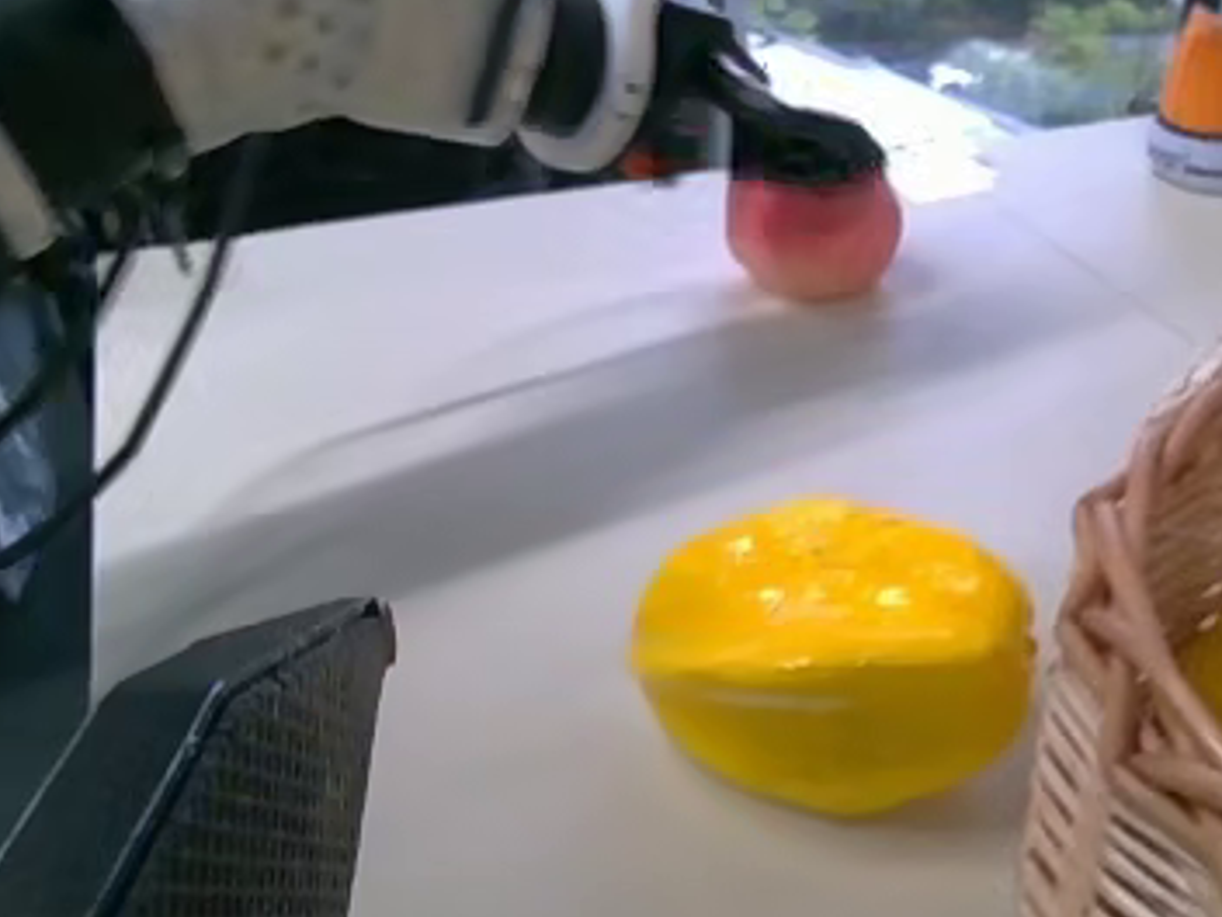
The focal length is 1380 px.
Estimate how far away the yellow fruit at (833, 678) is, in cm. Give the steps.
Actual size ≈ 6.9 cm
Edges: (833, 501), (833, 814)
Size in the image = 814 - 501 = 313 px
Distance = focal length * actual size / size in the image = 1380 * 6.9 / 313 = 30.4 cm
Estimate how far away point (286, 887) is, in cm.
7.9
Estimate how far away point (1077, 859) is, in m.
0.226
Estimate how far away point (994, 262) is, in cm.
58.6
